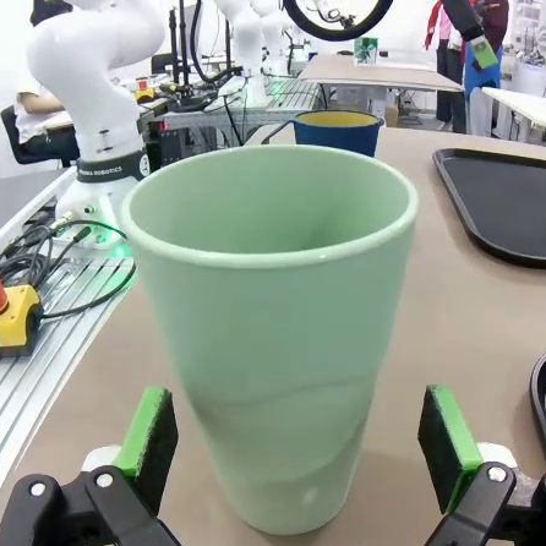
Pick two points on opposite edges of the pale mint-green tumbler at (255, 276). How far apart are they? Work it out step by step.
True span: about 12.7 cm
Edge pixels: (215, 464), (284, 146)
Apparent span = sqrt((284 - 215)^2 + (464 - 146)^2) = 325 px
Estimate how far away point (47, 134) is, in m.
1.878
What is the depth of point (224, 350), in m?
0.110
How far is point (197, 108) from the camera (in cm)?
158.9
